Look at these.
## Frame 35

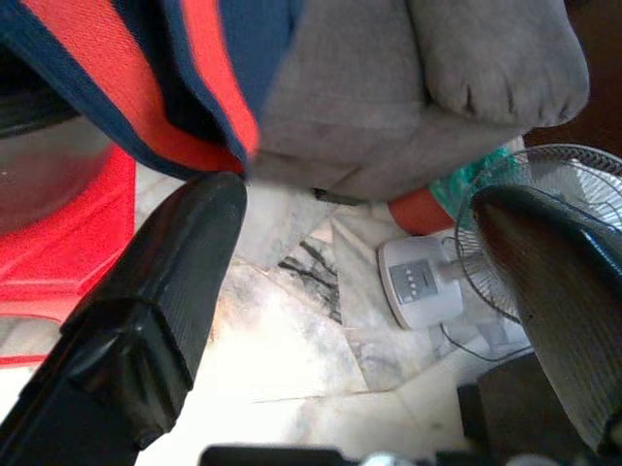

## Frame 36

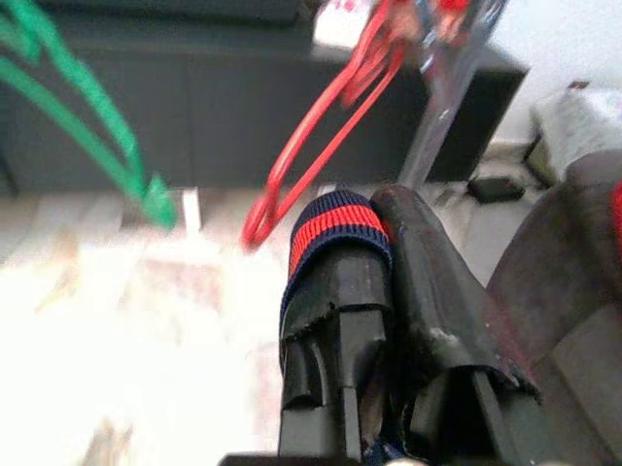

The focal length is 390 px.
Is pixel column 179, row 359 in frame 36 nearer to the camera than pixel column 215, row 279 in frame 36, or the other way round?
Pixel column 179, row 359 in frame 36

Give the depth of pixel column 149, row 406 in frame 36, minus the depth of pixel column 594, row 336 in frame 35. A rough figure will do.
71cm

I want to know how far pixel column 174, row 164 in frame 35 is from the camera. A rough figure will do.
12cm

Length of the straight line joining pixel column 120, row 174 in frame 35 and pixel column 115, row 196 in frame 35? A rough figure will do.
2cm

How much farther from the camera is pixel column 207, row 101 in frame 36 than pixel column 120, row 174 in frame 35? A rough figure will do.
48cm

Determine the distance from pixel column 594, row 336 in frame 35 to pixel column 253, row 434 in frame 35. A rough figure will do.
75cm

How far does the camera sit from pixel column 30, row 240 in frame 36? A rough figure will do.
99cm

